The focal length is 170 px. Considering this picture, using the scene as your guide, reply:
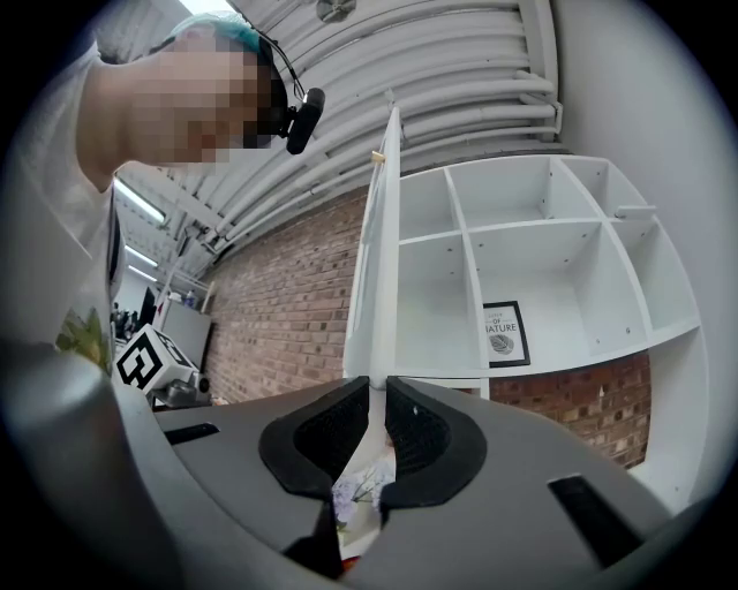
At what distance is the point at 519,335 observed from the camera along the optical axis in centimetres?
41.9

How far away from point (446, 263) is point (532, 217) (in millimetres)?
469

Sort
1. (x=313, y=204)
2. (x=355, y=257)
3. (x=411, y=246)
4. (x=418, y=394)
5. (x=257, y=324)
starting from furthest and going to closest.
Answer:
(x=313, y=204)
(x=257, y=324)
(x=355, y=257)
(x=411, y=246)
(x=418, y=394)

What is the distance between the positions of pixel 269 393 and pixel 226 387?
2.259 feet

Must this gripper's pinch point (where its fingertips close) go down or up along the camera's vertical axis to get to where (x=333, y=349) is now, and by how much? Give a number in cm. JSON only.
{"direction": "down", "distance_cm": 21.2}

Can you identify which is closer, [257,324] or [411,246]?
[411,246]

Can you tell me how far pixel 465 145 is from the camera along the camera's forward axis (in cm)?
88.3

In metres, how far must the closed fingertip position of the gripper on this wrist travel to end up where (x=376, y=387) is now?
0.01

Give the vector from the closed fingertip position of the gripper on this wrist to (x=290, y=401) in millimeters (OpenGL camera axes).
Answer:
(-30, 7, 44)

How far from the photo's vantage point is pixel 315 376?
761 mm

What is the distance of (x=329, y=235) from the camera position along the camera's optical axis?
3.775 ft

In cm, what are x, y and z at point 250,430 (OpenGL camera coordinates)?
(-3.6, -4.0, -3.6)

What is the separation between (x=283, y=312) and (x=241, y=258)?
1465 millimetres

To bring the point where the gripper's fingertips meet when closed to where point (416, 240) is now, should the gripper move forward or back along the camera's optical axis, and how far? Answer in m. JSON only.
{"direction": "forward", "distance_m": 0.334}

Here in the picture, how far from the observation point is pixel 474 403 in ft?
0.23

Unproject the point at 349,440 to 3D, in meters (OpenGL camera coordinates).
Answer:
(-0.014, -0.081, -0.078)

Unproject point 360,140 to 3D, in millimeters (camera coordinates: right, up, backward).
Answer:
(-126, 1188, -1104)

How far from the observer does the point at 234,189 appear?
5.107ft

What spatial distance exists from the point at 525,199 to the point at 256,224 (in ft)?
7.13

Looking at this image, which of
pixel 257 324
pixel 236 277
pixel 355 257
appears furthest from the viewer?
pixel 236 277

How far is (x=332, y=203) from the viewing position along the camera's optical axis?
52.45 inches

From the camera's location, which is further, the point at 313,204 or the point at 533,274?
the point at 313,204

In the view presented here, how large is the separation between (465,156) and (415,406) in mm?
1439

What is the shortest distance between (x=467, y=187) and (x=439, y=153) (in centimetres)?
70.3

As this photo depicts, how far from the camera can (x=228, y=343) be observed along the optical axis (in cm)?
126.6

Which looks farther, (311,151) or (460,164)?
(311,151)

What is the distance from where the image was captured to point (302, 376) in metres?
0.79
